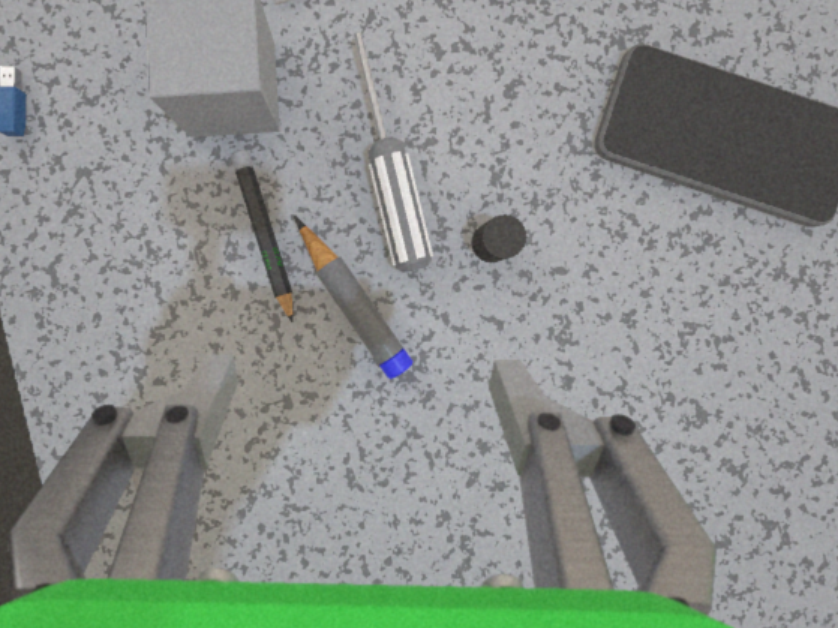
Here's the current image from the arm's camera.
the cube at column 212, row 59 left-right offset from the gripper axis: left: 0.07 m
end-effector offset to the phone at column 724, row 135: right: 0.20 m, up: 0.02 m, forward: 0.18 m
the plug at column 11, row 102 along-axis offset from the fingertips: 0.19 m
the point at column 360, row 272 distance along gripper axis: 0.15 m
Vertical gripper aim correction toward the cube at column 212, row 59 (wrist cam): up
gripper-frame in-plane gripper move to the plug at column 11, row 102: left: 0.20 m, up: 0.04 m
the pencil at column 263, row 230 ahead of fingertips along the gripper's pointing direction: 0.15 m
